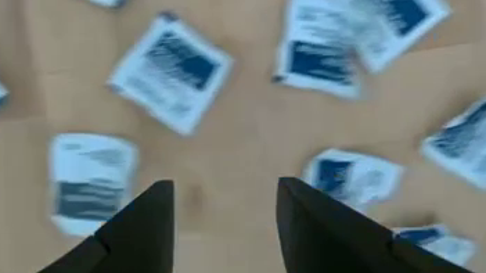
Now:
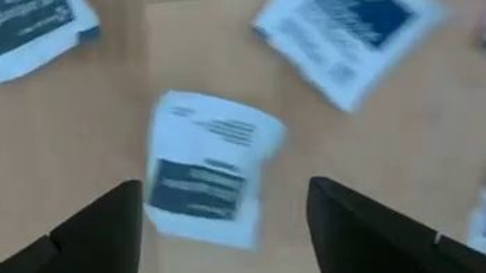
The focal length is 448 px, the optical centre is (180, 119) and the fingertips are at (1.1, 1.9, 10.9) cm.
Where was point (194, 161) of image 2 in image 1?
[85, 180]
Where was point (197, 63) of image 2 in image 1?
[77, 112]
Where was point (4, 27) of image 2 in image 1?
out of view
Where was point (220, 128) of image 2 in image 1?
[99, 155]
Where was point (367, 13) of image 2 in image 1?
[188, 66]
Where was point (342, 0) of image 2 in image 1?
[170, 60]
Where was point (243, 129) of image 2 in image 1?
[115, 155]
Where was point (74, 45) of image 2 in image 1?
out of view
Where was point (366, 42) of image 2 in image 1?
[191, 85]
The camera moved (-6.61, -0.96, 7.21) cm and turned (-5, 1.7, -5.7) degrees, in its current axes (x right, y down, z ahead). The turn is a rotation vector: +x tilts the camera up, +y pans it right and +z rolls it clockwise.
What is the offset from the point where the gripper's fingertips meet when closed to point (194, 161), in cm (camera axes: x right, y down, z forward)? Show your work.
Match in image 1: (85, 180)
Lens distortion: small
Corrected for the turn = (85, 180) rotated by (5, -1.7, 5.7) degrees = (68, 131)
Parallax in x = 68 − 194 = -126 px
Pixels from centre = 68 − 180 = -112 px
Depth = (focal length × move right − pixels from centre × move ahead) / parallax = (448 × (-6.61) − (-112) × 7.21) / (-126) = (-2961.28 − (-807.52)) / (-126) = -2153.76 / (-126) = 17.1 cm
Right of the camera = (x − centre x) × depth / focal length = (194 − 180) × 17.1 / 448 = 0.5 cm
Down from the camera = (y − centre y) × depth / focal length = (161 − 119) × 17.1 / 448 = 1.6 cm
Offset = (right, down, depth) − fingertips = (0.5, 1.6, 17.1) − (1.1, 1.9, 10.9) = (-0.6, -0.3, 6.2) cm
Between the fingers? no
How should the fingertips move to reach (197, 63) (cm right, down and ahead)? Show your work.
Match in image 1: (77, 112)
Lens distortion: small
Corrected for the turn = (77, 112) rotated by (5, -1.7, 5.7) degrees = (65, 62)
Parallax in x = 65 − 197 = -132 px
Pixels from centre = 65 − 180 = -115 px
Depth = (focal length × move right − pixels from centre × move ahead) / parallax = (448 × (-6.61) − (-115) × 7.21) / (-132) = (-2961.28 − (-829.15)) / (-132) = -2132.13 / (-132) = 16.2 cm
Right of the camera = (x − centre x) × depth / focal length = (197 − 180) × 16.2 / 448 = 0.6 cm
Down from the camera = (y − centre y) × depth / focal length = (63 − 119) × 16.2 / 448 = -2.0 cm
Offset = (right, down, depth) − fingertips = (0.6, -2.0, 16.2) − (1.1, 1.9, 10.9) = (-0.5, -3.9, 5.3) cm
Between the fingers? no
